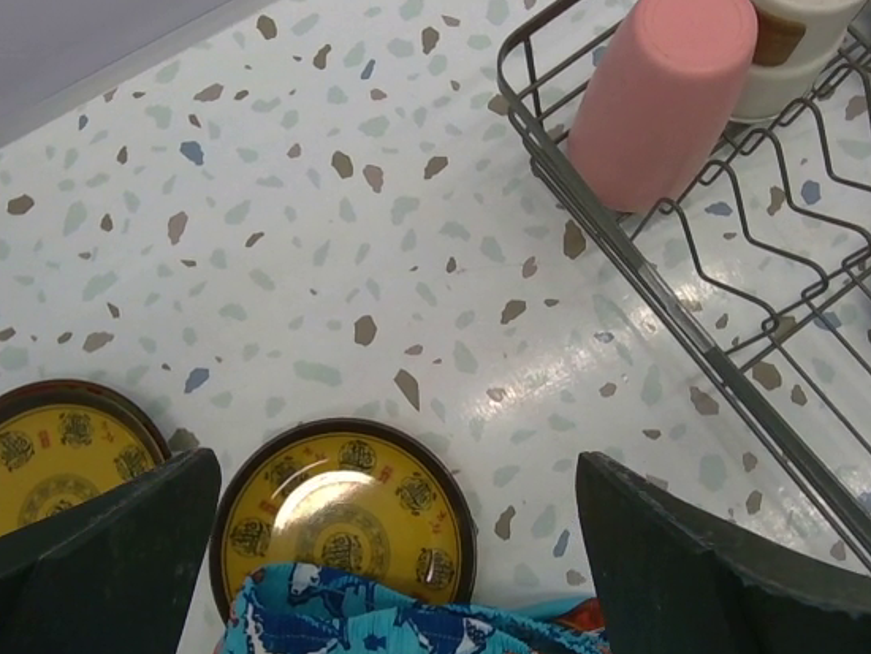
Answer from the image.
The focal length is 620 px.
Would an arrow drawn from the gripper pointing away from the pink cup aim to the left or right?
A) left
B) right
A
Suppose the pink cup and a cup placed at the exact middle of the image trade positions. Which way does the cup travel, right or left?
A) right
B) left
A
